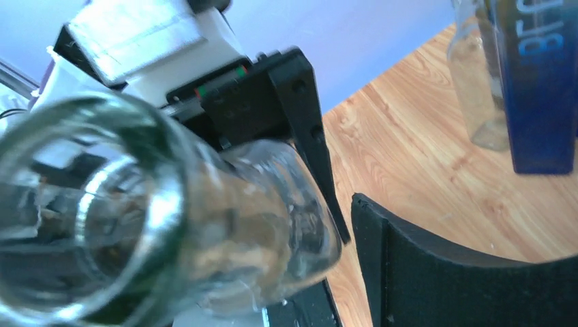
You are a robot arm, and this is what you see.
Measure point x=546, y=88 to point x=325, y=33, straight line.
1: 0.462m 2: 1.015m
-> 1
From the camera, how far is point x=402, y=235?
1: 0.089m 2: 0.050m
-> 1
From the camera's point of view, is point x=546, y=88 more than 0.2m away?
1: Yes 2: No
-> 1
